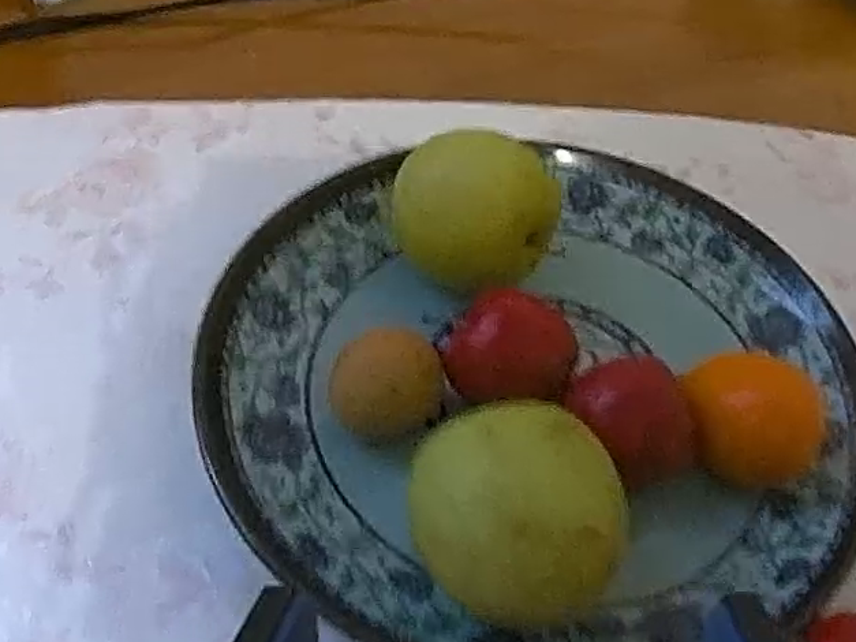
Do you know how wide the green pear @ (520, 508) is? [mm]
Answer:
Close to 41 mm.
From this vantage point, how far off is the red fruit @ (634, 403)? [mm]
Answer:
Close to 186 mm.
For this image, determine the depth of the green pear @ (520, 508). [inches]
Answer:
Around 5.9 in.
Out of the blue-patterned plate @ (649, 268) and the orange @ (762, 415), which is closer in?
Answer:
The orange is closer to the camera.
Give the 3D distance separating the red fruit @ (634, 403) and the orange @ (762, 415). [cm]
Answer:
It comes to 3.1 cm.
